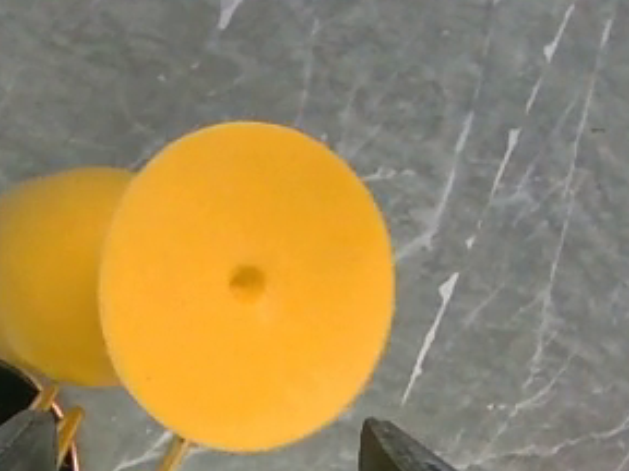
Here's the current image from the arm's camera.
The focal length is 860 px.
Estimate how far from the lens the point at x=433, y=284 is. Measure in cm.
59.5 cm
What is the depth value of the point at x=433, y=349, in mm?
592 mm
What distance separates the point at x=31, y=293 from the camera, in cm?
26.3 cm
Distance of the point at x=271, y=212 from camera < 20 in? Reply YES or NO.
YES
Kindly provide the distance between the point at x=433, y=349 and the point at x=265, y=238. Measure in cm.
41.4 cm
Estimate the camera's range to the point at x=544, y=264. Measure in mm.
644 mm
